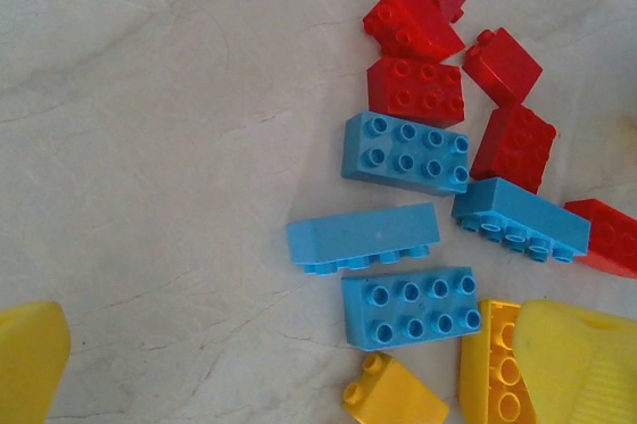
> Is the blue brick at (393, 310) within 0.04 m of where the gripper's forward line would pass? (Y/N)
N
> is the yellow brick at (388, 398) right of your jaws? (Y/N)
Y
> Would 0.1 m of travel straight ahead put the fingertips further forward than the blue brick at (393, 310)? (Y/N)
Y
> For moving the yellow brick at (388, 398) to the blue brick at (393, 310), state the direction in the image: up or down.
up
